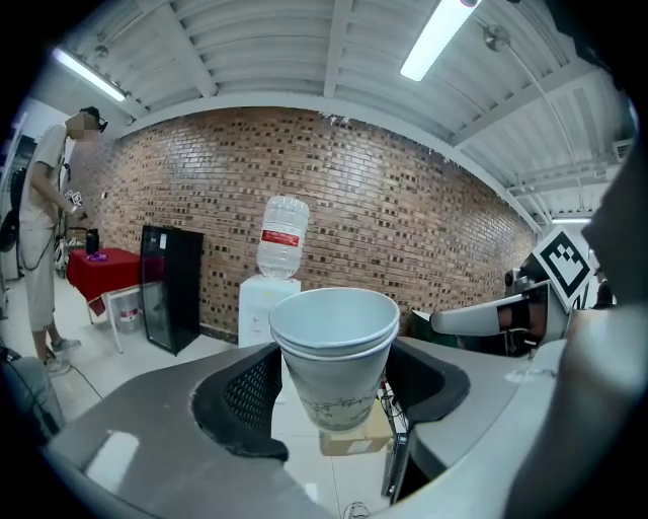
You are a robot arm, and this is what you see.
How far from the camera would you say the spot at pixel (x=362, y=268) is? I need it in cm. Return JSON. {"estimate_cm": 131.5}
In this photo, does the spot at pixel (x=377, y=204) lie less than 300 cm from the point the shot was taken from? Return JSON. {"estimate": true}
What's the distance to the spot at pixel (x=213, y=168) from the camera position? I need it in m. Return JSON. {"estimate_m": 1.096}
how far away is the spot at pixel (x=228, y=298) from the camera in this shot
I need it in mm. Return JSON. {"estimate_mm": 1226}
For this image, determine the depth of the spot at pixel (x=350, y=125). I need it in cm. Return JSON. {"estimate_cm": 116.7}
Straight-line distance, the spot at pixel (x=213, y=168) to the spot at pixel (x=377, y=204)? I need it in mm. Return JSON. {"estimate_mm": 1544}
